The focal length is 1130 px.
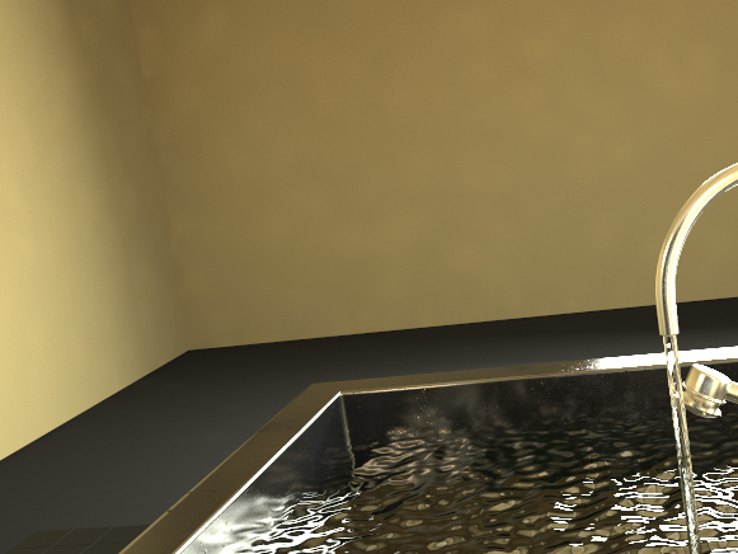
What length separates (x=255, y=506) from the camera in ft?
6.13

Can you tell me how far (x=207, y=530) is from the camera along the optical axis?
5.55 ft

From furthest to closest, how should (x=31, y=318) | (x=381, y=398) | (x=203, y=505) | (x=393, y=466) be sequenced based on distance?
(x=31, y=318) > (x=381, y=398) > (x=393, y=466) > (x=203, y=505)

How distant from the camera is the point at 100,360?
6121mm

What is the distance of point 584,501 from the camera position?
6.08ft

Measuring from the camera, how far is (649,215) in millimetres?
6248

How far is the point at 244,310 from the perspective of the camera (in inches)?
275

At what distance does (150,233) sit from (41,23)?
146 centimetres

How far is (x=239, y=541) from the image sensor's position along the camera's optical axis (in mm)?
1792

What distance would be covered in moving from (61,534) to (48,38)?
289 centimetres

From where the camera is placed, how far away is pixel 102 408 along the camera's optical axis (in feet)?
19.4

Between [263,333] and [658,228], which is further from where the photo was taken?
[263,333]

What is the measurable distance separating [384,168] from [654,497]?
4908mm

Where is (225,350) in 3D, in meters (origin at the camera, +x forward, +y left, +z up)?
(6.97, 0.87, -0.44)

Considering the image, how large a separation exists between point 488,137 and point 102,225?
2.21 metres

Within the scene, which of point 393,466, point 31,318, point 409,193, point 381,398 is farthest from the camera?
point 409,193

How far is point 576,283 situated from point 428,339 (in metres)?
0.91

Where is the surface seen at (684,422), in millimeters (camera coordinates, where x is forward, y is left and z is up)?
(1148, -323, -149)

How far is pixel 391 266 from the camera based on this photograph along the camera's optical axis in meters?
6.70

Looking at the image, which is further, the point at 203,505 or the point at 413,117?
the point at 413,117

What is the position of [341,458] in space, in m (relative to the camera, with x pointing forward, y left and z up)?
(2.29, 0.06, -0.36)

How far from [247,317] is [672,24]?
10.0ft

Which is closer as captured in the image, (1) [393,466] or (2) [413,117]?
(1) [393,466]
